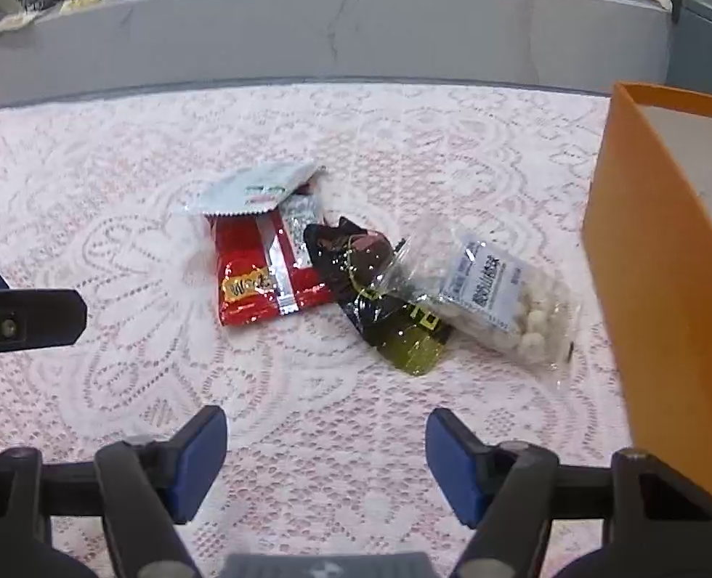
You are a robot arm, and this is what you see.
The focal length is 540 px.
### Depth reading at the surface at (689,372)? (Unit: inches) Format: JSON
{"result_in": 7.7}

### how far is it the surface at (338,51) to the surface at (62,147)
(Unit: inches) Format: JSON
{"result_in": 44.1}

### Report the depth value at the surface at (5,225). (Unit: inches) Format: JSON
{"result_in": 15.7}

### Say the depth of the surface at (35,22). (Unit: inches) Format: JSON
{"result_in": 55.0}

### Compare the depth of the surface at (62,147) and the surface at (408,437); which is closer to the camera? Format: JSON
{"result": "surface at (408,437)"}

### Of the two, the surface at (338,51) and the surface at (493,314), which is closest to the camera? Format: JSON
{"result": "surface at (493,314)"}

### Q: distance between the surface at (408,437) and the surface at (689,372)? (Unit: inches) Format: JSON
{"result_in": 5.2}

### Measure the straight-line distance from the surface at (5,225) to the surface at (35,22). (Unit: inches) Format: JSON
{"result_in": 58.4}

